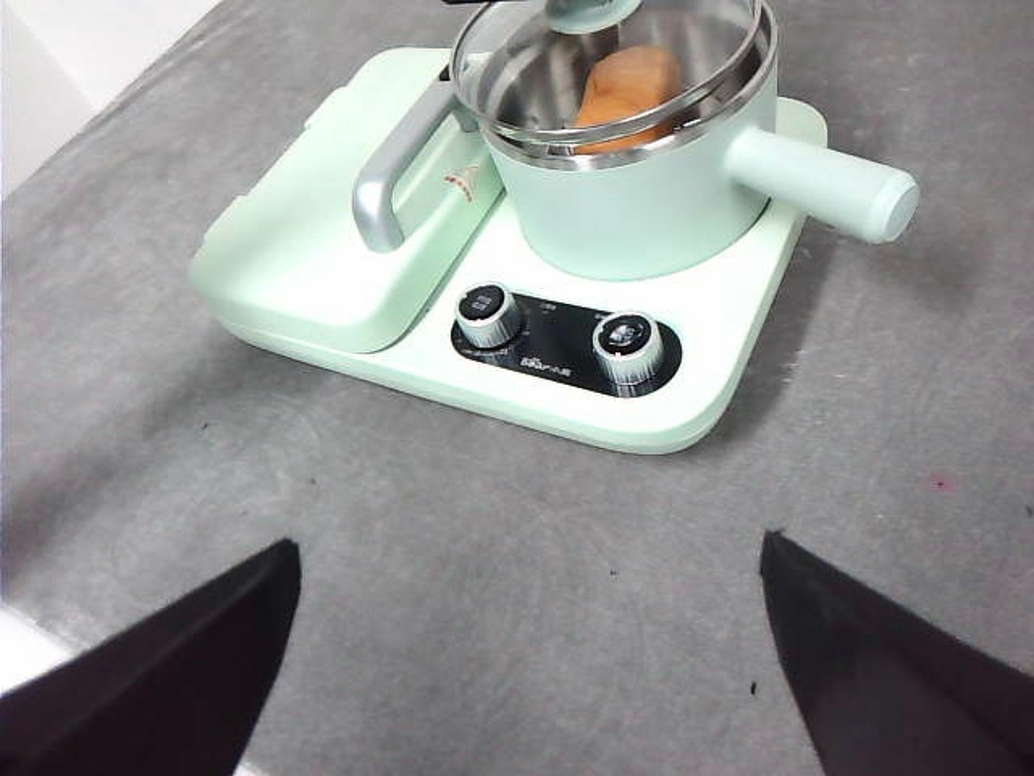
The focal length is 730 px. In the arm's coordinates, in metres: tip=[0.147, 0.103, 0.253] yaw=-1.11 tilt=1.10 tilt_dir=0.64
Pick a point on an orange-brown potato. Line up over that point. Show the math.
Orange-brown potato: at (629, 84)
Spot straight below the gripper: below the picture
Offset right in the picture: about 0.021 m
Offset up in the picture: about 0.302 m
Picture right, in the arm's axes = (cos(yaw), sin(yaw)) = (cos(-1.11), sin(-1.11)) = (0.445, -0.896)
Picture up, in the arm's axes = (-sin(yaw), cos(yaw)) = (0.896, 0.445)
Move = offset right * picture right + offset up * picture up = 0.021 * (0.445, -0.896) + 0.302 * (0.896, 0.445) = (0.280, 0.116) m
New position = tip + move = (0.147, 0.103) + (0.280, 0.116) = (0.427, 0.219) m
Distance to move = sqrt(0.280^2 + 0.116^2) = 0.303 m
Lined up before moving (within 0.02 m)? 0.303 >= 0.02, so no
